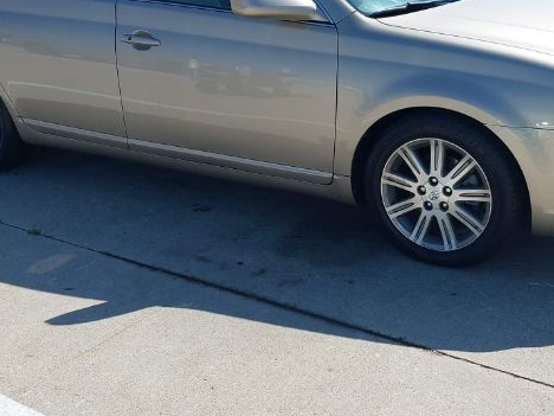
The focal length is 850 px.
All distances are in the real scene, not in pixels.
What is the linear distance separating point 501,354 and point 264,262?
54.5 inches

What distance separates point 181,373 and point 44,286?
1140 millimetres

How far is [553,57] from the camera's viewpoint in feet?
11.9

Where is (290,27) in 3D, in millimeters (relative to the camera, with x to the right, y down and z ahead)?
(68, -885, 4166)

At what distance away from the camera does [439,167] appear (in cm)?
396

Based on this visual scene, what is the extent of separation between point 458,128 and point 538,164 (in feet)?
1.30

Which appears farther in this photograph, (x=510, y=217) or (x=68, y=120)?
(x=68, y=120)

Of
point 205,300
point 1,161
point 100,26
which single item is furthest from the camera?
point 1,161

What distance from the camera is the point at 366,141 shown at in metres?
4.15

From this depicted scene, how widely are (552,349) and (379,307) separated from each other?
78 centimetres

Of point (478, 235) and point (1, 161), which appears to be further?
point (1, 161)

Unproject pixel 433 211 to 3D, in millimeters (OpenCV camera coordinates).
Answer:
(754, 17, 4051)

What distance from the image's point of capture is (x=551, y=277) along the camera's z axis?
3942 millimetres

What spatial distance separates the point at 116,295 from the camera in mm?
4077

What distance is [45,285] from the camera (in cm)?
424

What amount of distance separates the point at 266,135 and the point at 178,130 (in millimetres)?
599

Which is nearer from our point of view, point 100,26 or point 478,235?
point 478,235

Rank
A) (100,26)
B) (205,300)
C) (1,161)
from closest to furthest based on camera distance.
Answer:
(205,300)
(100,26)
(1,161)

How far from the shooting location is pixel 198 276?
4.22 m

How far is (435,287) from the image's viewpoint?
3.94 meters

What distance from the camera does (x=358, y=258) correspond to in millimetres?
4290

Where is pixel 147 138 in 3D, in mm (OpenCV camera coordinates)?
(-733, -397, 4873)

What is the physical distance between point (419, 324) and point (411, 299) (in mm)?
226
